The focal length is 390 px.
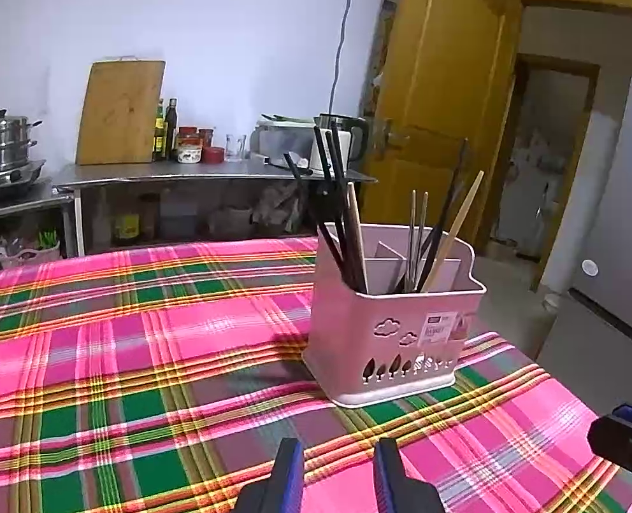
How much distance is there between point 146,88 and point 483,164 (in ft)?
5.56

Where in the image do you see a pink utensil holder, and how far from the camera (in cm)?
(392, 337), 32.2 cm

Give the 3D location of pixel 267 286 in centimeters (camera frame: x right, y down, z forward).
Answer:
(-6.7, 4.0, 54.1)

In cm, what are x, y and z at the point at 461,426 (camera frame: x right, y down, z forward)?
(13.4, 15.2, 31.6)

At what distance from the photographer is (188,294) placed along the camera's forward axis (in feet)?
1.60

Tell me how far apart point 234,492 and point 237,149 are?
1.57 metres

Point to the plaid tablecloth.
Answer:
(92, 400)

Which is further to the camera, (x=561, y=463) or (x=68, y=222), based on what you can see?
(x=68, y=222)

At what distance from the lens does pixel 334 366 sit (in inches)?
13.28

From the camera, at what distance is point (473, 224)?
2175 millimetres

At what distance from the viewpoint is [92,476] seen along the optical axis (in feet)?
0.71

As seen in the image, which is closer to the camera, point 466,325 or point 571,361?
point 466,325

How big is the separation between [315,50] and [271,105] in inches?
14.05

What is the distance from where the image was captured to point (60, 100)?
1.28 metres

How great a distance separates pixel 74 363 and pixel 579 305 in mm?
1280

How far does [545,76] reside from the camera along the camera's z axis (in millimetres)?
2931

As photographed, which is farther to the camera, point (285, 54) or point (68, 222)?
point (285, 54)

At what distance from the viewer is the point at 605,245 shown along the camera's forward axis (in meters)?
0.96

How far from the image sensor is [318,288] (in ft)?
1.19
